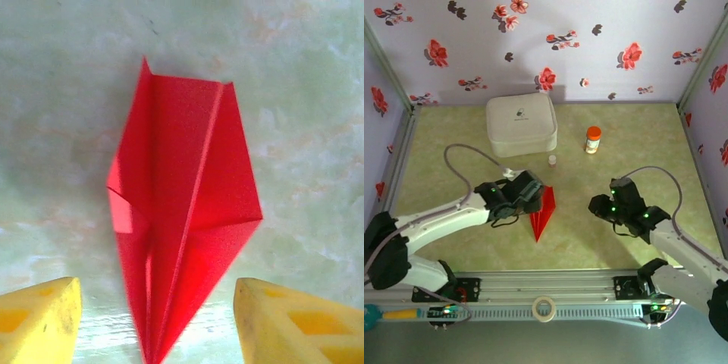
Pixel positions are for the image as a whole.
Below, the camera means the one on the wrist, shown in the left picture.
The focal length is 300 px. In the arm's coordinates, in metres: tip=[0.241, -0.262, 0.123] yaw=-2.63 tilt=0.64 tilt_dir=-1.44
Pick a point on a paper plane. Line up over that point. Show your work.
Paper plane: at (185, 205)
Where the gripper would land: (122, 244)
Gap right in the image ≈ 0.032 m
Gap up in the image ≈ 0.022 m
Image right, in the arm's axes = (cos(yaw), sin(yaw)) = (cos(-2.63), sin(-2.63)) = (-0.872, -0.490)
Image up, in the arm's axes = (-sin(yaw), cos(yaw)) = (0.490, -0.872)
Move = gap right × image right + gap up × image up = 0.032 × (-0.872, -0.490) + 0.022 × (0.490, -0.872) = (-0.017, -0.035) m
New position = tip + move = (0.241, -0.262) + (-0.017, -0.035) = (0.224, -0.297) m
Distance to move = √((-0.017)² + (-0.035)²) = 0.039 m
Lined up to begin with (within 0.02 m)? 0.039 ≥ 0.02, so no
